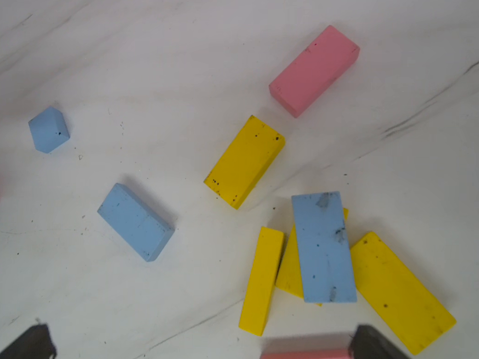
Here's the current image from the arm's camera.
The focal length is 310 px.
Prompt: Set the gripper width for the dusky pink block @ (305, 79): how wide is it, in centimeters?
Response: roughly 3.1 cm

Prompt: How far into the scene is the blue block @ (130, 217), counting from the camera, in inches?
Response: roughly 9.7 in

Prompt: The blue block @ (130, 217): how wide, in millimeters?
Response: roughly 31 mm

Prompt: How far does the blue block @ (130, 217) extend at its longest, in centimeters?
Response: roughly 6.3 cm

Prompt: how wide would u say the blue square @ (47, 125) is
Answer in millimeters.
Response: roughly 35 mm

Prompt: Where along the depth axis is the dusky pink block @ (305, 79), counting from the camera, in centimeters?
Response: roughly 22.6 cm

